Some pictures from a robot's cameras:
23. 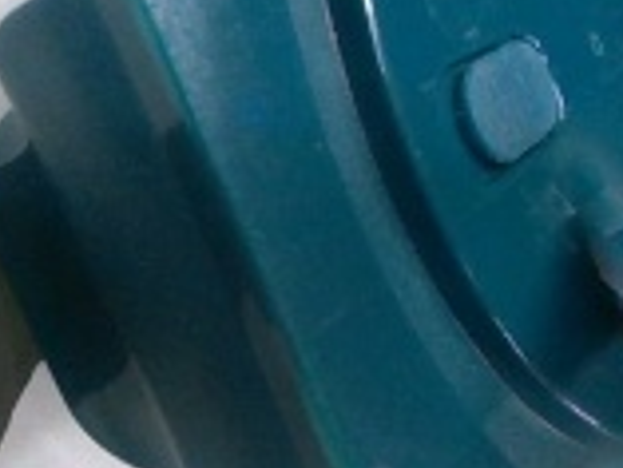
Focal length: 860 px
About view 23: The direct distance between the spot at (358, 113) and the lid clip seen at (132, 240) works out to 0.8 inches.
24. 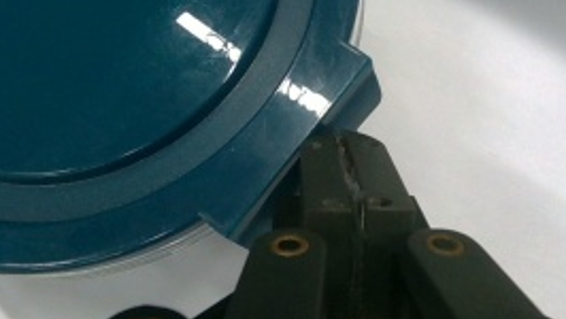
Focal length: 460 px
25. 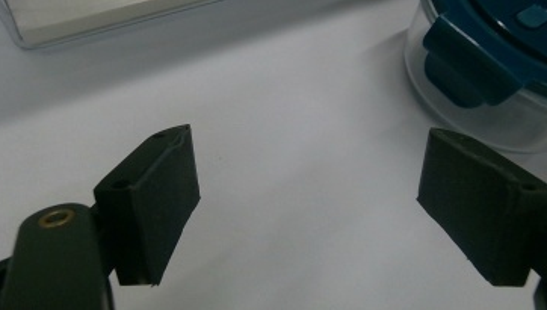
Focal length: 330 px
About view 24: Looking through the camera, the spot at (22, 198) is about 3.8 inches away.
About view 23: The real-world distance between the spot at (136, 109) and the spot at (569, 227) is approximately 2.0 inches.
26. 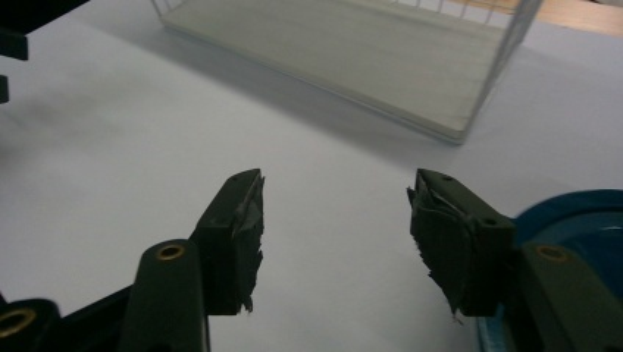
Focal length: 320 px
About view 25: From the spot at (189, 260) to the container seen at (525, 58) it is 7.0 inches.
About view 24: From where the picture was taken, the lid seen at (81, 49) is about 4.2 inches away.
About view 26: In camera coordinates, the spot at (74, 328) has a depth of 2.3 inches.
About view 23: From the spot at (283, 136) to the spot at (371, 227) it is 0.4 inches.
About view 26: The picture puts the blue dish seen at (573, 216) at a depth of 5.7 inches.
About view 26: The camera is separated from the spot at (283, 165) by 10.6 inches.
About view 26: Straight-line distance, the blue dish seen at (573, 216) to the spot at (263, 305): 7.0 inches.
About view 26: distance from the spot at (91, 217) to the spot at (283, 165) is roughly 6.5 inches
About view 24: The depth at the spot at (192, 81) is 3.9 inches.
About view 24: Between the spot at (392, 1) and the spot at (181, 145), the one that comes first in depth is the spot at (181, 145).
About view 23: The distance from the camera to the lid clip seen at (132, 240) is 2.6 inches.
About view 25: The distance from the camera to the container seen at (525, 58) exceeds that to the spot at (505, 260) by 2.7 inches.
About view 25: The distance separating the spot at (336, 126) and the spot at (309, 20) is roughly 3.7 inches.
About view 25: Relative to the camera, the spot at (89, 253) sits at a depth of 2.4 inches.
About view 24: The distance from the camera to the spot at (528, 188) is 6.0 inches.
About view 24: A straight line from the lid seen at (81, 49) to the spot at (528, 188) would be 5.6 inches long.
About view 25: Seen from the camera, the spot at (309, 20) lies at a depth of 9.5 inches.
